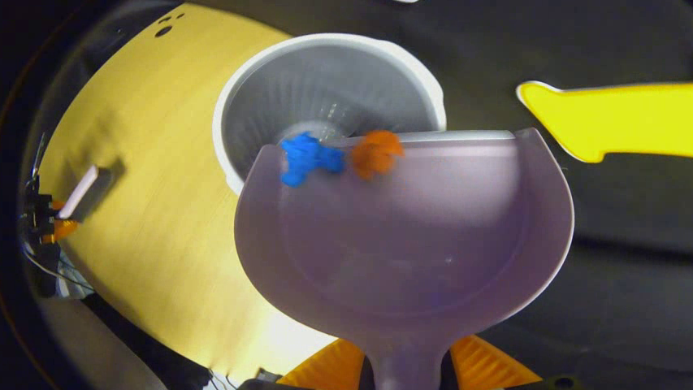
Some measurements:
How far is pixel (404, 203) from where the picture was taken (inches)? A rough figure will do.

approximately 7 inches

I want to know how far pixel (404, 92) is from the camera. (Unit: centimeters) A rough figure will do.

approximately 28 centimeters

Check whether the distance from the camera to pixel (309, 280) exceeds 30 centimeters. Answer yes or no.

no

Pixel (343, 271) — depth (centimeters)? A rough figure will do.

approximately 17 centimeters

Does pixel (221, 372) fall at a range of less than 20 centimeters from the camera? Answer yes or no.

no

